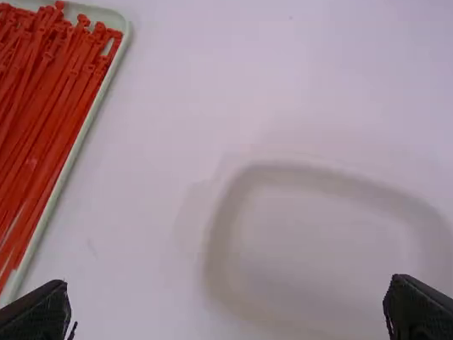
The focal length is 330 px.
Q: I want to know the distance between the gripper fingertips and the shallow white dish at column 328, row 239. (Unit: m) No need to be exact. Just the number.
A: 0.21
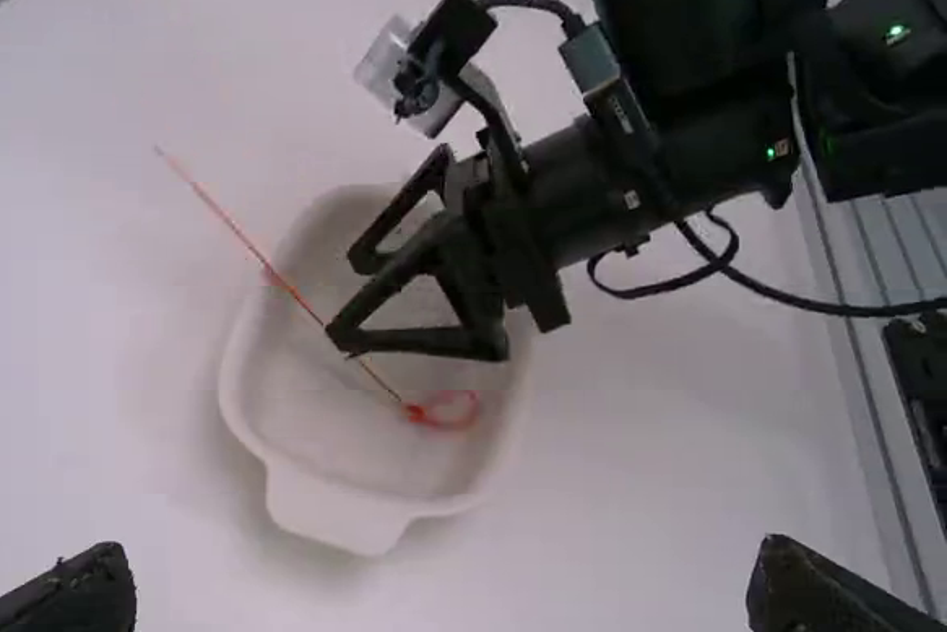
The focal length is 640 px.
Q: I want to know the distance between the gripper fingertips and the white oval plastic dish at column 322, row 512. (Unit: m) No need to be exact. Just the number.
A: 0.18
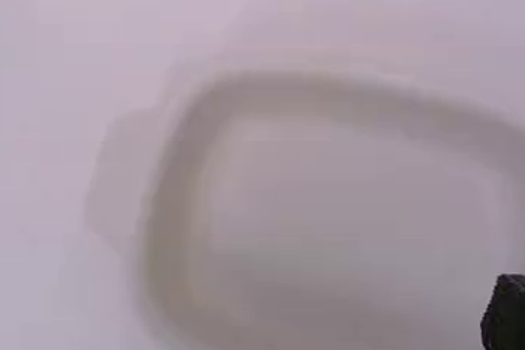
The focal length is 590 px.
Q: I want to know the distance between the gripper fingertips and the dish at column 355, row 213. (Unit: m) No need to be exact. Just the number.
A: 0.21
